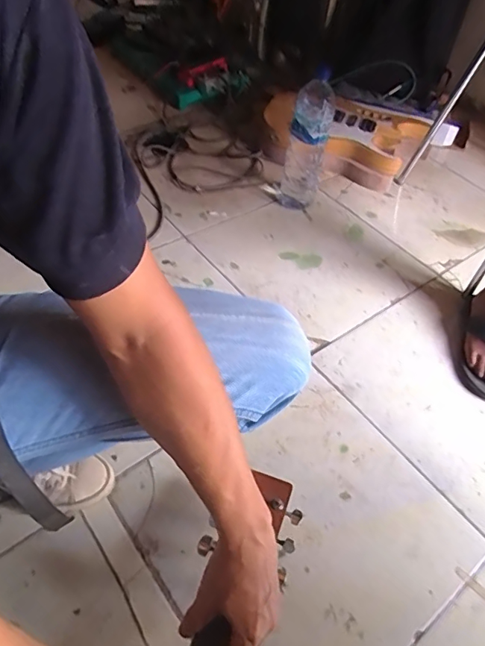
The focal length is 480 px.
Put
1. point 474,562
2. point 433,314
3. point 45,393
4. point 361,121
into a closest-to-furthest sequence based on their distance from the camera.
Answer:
point 45,393
point 474,562
point 433,314
point 361,121

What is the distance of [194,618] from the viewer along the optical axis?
0.469m

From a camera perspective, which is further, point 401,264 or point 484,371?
point 401,264

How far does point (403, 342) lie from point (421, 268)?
0.230 metres

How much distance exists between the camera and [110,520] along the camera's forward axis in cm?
65.3

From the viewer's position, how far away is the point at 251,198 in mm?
1156

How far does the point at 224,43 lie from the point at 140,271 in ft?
5.395

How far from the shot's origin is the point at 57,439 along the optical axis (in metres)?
0.452

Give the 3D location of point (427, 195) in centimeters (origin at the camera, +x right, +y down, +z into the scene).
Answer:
(48.2, -33.0, 123.7)

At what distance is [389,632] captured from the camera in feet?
1.950

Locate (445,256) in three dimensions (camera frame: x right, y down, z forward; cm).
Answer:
(45.7, -15.0, 107.1)

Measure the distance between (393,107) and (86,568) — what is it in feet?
4.397

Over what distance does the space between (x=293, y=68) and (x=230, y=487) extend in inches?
59.97

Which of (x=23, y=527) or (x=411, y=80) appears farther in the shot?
(x=411, y=80)

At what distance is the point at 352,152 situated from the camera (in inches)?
47.73

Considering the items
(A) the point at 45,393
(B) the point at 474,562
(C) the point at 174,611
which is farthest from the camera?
(B) the point at 474,562

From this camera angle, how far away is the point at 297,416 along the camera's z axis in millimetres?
777

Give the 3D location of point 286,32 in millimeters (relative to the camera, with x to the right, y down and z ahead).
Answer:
(142, -929, 1523)

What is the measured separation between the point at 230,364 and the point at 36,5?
0.313 metres

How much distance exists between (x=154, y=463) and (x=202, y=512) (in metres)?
0.105

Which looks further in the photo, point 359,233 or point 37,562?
point 359,233

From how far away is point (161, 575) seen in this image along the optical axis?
61.7cm

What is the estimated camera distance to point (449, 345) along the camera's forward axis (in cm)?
90.1
